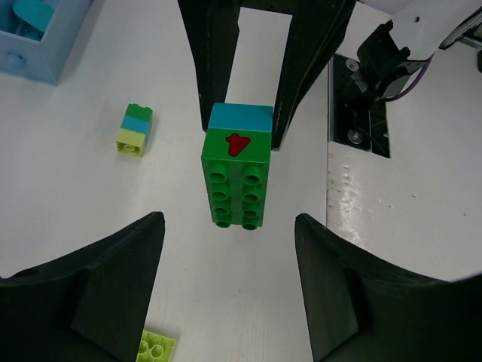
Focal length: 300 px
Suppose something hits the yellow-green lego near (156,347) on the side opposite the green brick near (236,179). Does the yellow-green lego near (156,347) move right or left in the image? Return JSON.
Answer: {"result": "right"}
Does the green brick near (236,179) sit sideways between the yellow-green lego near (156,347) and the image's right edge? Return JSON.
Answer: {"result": "yes"}
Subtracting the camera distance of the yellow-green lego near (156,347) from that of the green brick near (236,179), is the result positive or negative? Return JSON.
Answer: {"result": "negative"}
